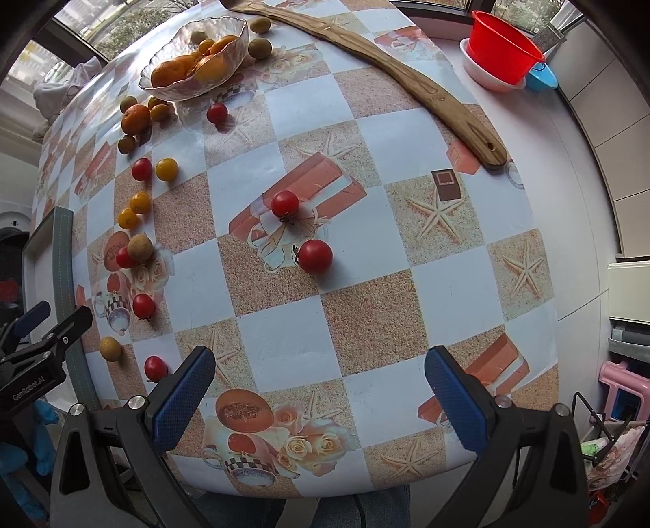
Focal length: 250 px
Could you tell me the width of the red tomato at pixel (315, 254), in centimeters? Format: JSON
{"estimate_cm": 2.2}
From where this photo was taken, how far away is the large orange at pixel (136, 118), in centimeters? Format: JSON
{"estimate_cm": 17.6}
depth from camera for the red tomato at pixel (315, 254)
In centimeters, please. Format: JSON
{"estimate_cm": 15.7}
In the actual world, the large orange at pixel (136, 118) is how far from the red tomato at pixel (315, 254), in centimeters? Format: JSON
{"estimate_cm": 25.4}
